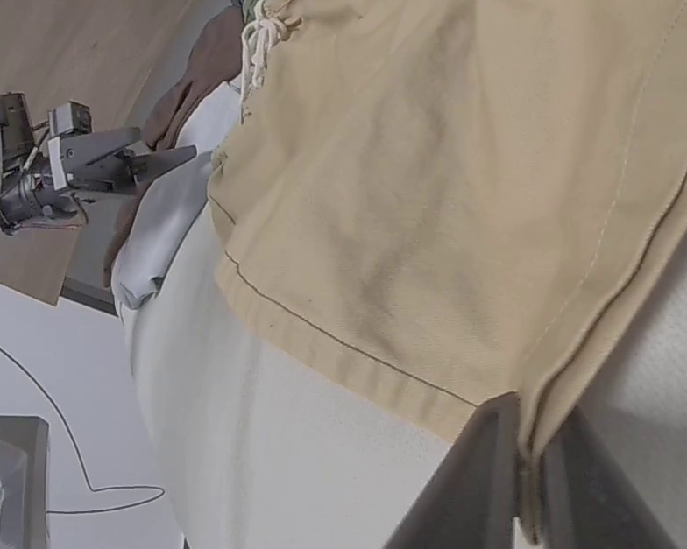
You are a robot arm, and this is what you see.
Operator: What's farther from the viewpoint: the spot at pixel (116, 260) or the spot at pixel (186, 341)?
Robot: The spot at pixel (116, 260).
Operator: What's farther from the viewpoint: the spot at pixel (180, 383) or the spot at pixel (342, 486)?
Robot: The spot at pixel (180, 383).
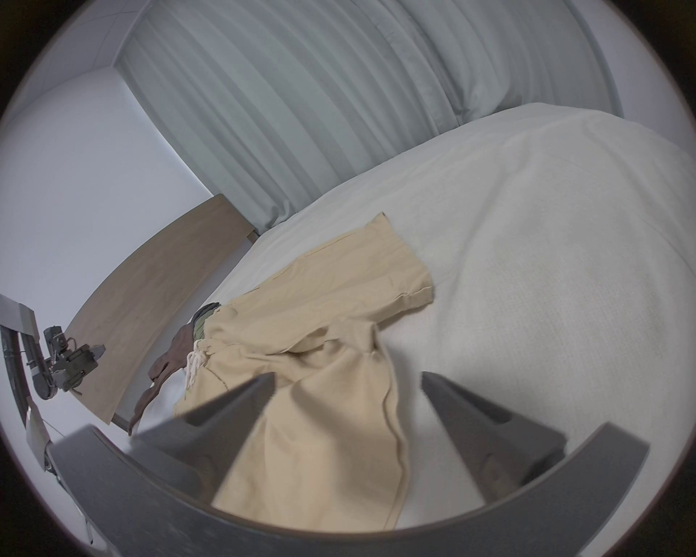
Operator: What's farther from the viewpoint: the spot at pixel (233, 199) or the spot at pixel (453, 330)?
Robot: The spot at pixel (233, 199).
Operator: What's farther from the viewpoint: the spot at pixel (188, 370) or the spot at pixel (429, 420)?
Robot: The spot at pixel (188, 370).
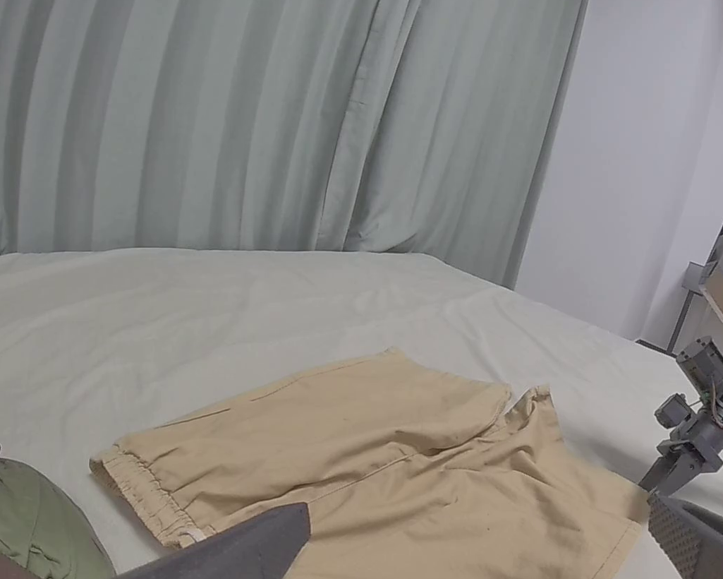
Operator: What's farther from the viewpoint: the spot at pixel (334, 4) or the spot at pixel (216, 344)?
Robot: The spot at pixel (334, 4).
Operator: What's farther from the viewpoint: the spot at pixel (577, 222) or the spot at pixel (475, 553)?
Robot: The spot at pixel (577, 222).
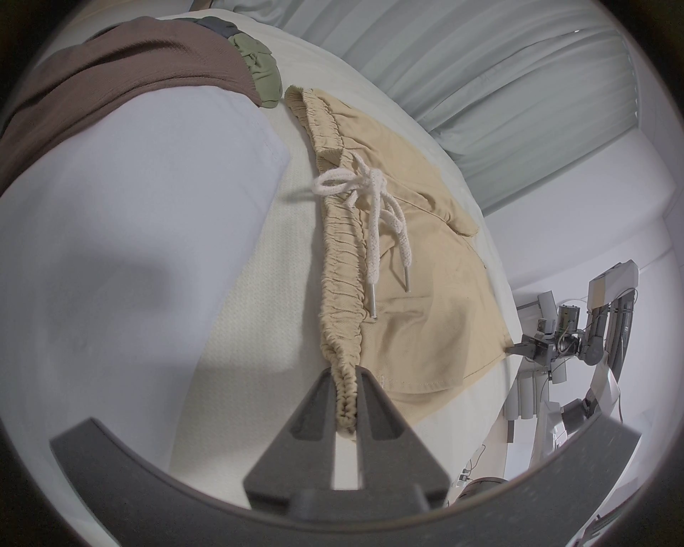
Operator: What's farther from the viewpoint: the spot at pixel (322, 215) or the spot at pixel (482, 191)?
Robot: The spot at pixel (482, 191).
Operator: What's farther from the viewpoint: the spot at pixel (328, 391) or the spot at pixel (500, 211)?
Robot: The spot at pixel (500, 211).
